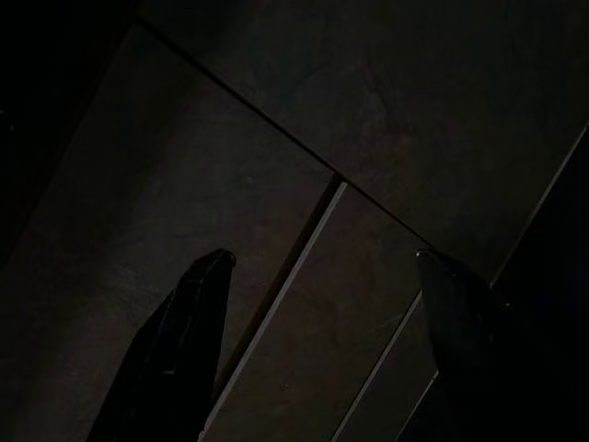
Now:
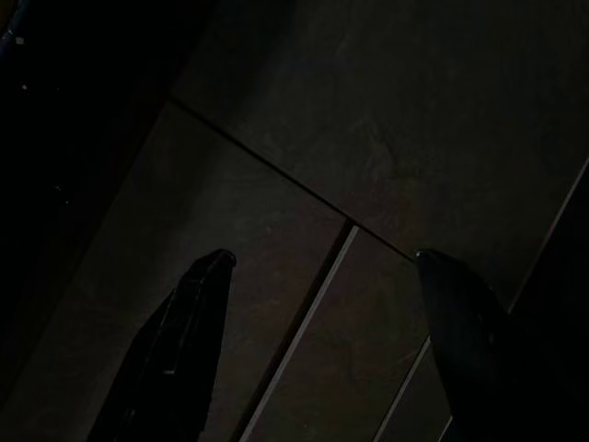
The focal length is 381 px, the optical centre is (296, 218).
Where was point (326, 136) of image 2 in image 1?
[314, 80]
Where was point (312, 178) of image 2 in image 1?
[298, 125]
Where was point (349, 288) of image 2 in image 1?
[335, 247]
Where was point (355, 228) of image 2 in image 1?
[344, 185]
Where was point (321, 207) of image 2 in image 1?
[308, 159]
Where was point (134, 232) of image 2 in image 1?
[101, 174]
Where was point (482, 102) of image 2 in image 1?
[484, 55]
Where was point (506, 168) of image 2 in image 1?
[504, 130]
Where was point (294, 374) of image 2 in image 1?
[275, 333]
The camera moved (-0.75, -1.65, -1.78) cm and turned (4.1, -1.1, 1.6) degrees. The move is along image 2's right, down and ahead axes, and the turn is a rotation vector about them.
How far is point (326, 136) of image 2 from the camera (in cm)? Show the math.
Match in image 1: (314, 80)
Lens distortion: small
With the camera's turn undone = (314, 80) rotated by (-4.1, 1.1, -1.6) degrees = (317, 109)
Parallax in y = 109 − 136 = -27 px
Pixels from centre = 109 − 218 = -109 px
Depth = (focal length × move down − pixels from centre × move ahead) / parallax = (381 × (-1.65) − (-109) × (-1.78)) / (-27) = (-628.65 − 194.02) / (-27) = -822.67 / (-27) = 30.5 cm
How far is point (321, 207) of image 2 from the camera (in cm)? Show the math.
Match in image 1: (308, 159)
Lens distortion: small
With the camera's turn undone = (308, 159) rotated by (-4.1, 1.1, -1.6) degrees = (314, 186)
Parallax in y = 186 − 207 = -21 px
Pixels from centre = 186 − 218 = -32 px
Depth = (focal length × move down − pixels from centre × move ahead) / parallax = (381 × (-1.65) − (-32) × (-1.78)) / (-21) = (-628.65 − 56.96) / (-21) = -685.61 / (-21) = 32.6 cm
